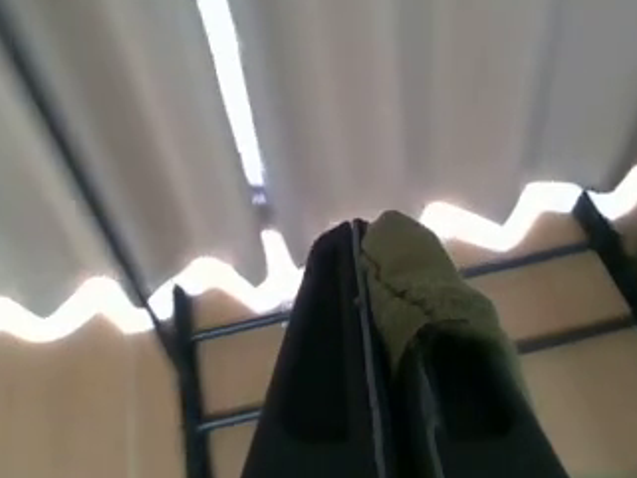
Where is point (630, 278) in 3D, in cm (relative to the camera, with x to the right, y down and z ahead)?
(51.5, 6.6, 106.3)

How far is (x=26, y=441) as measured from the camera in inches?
40.39

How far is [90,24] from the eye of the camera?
0.801 m

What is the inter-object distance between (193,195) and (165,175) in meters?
0.053

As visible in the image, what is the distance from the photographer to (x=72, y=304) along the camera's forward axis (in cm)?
116.0

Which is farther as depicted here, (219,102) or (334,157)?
(334,157)

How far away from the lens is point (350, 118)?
967mm

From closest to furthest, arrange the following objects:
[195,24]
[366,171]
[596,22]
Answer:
[195,24] < [596,22] < [366,171]

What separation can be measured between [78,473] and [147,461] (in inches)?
4.32

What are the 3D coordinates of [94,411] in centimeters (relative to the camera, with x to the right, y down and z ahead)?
(-36.5, 28.2, 104.8)

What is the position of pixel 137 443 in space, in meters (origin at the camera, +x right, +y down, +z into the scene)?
(-0.282, 0.320, 1.004)

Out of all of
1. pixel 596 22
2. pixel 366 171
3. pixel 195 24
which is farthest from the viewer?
pixel 366 171

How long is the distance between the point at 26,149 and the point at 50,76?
0.495ft

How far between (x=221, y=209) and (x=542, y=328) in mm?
554

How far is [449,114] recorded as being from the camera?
101.9 centimetres

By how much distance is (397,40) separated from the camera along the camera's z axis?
849mm

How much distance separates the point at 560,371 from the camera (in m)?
0.998

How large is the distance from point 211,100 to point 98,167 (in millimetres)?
204

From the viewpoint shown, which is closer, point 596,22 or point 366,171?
point 596,22

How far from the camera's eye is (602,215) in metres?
1.148

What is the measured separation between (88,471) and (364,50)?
29.29 inches

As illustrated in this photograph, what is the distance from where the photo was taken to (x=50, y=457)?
1.006 m

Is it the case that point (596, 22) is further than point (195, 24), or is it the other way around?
point (596, 22)
